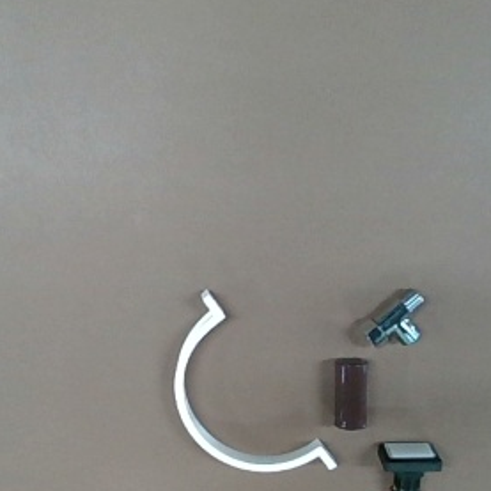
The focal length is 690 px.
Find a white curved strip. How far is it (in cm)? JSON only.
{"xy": [314, 451], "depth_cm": 62.7}
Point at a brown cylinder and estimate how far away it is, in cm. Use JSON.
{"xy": [350, 367], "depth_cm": 60.6}
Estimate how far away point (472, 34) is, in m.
0.571
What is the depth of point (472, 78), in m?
0.577
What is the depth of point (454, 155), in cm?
59.0
